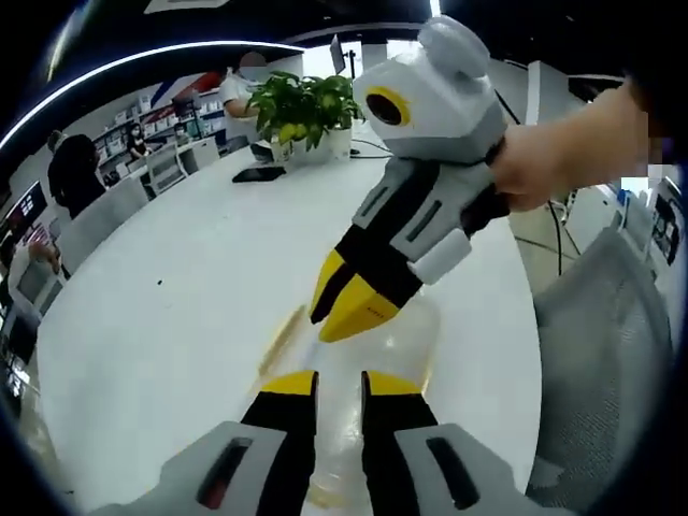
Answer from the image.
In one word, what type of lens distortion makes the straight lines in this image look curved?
Fisheye

Please tell me the depth of the point at (324, 423) as seen from the camera.
0.167 meters

the depth at the point at (369, 177)?
0.550 meters

Can you tell me which is farther away, the point at (383, 332) or the point at (310, 148)?
the point at (310, 148)

How far does the camera sit from the white table at (161, 301)?
0.278 meters

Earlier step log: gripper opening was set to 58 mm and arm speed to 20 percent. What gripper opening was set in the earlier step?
The gripper opening was set to 58 mm.

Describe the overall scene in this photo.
A wide-angle view shows a large white table in an office-like room, with a robot gripper's jaws at the bottom edge. A hand holds a second gripper with yellow tips over the table, near a see-through object. Leafy green plants, chairs, shelves and several people are in the background.

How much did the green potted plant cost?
The photo can't show what the plant cost.

